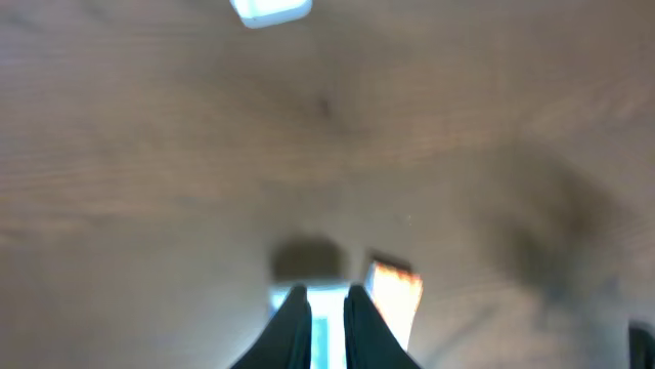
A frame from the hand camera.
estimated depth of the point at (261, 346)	6 centimetres
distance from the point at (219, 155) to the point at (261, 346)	33 centimetres
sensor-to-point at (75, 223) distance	34 centimetres
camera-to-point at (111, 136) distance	36 centimetres
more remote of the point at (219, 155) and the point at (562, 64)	the point at (562, 64)
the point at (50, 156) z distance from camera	35 centimetres
